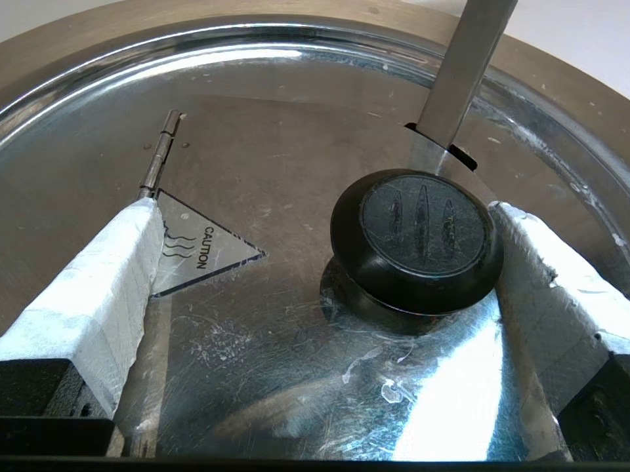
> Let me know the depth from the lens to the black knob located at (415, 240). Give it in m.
0.11 meters.
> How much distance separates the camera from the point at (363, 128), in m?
0.17 meters.
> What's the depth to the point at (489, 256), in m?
0.11 meters.
